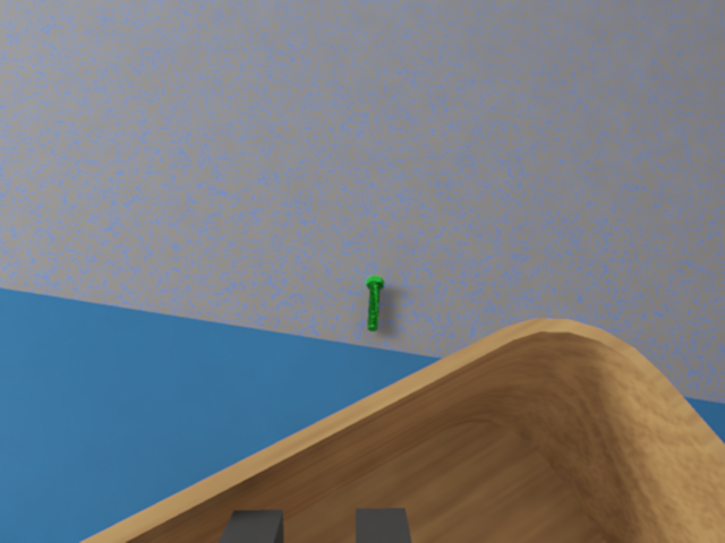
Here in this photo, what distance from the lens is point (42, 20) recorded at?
0.361 meters

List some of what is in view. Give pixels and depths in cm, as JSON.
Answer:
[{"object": "bolt", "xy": [374, 301], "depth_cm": 27.4}]

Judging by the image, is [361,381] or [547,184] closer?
[361,381]

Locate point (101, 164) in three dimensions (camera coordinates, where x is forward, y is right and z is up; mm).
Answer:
(304, -135, 55)

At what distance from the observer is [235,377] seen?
0.247 m

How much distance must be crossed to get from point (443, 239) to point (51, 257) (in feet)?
0.619

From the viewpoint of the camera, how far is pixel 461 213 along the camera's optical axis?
0.321 metres

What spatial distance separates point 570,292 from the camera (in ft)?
0.988

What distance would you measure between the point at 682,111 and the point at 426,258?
0.780 ft

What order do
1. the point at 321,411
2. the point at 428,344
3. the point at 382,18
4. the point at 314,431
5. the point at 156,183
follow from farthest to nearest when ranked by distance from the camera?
1. the point at 382,18
2. the point at 156,183
3. the point at 428,344
4. the point at 321,411
5. the point at 314,431

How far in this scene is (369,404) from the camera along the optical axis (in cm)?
16.0

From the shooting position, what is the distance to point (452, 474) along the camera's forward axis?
0.768ft

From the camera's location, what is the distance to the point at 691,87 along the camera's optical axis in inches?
16.64

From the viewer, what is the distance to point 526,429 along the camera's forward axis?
0.791 ft

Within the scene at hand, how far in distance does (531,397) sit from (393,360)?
65mm

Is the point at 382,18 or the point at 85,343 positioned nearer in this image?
the point at 85,343

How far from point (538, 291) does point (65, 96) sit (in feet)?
0.910

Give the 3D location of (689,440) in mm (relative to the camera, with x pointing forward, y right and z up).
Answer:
(174, 96, -50)
